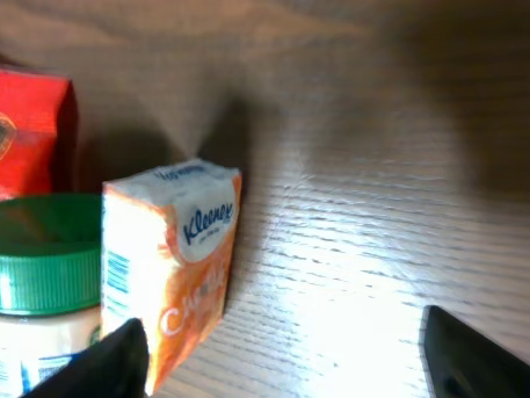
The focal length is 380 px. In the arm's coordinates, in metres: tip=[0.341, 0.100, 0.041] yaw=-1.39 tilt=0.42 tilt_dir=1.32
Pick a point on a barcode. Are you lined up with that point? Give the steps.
Barcode: at (118, 262)
Where the gripper would land: (333, 262)
Offset right in the image ≈ -0.056 m
Offset up in the image ≈ 0.010 m
Image right, in the arm's axes = (cos(yaw), sin(yaw)) = (cos(-1.39), sin(-1.39)) = (0.180, -0.984)
Image up, in the arm's axes = (-sin(yaw), cos(yaw)) = (0.984, 0.180)
Move = offset right × image right + offset up × image up = -0.056 × (0.180, -0.984) + 0.010 × (0.984, 0.180) = (0.000, 0.057) m
Goal = tip + move = (0.341, 0.100) + (0.000, 0.057) = (0.341, 0.157) m
Length of the move = √(0.000² + 0.057²) = 0.057 m
Lined up (within 0.02 m)? 0.057 ≥ 0.02, so no
